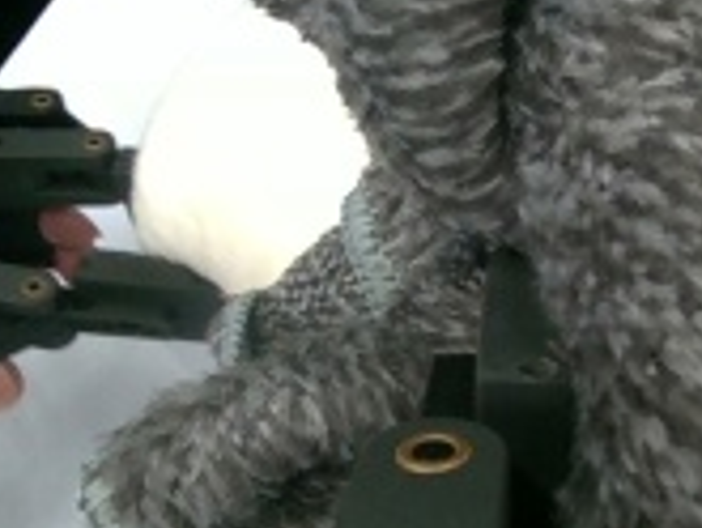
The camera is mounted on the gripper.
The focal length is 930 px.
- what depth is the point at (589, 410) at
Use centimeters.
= 7.5
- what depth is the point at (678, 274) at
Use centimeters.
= 7.0
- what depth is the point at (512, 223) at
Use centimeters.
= 9.4
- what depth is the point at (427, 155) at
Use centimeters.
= 9.2
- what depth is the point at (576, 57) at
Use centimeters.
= 7.8
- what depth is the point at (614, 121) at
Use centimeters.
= 7.5
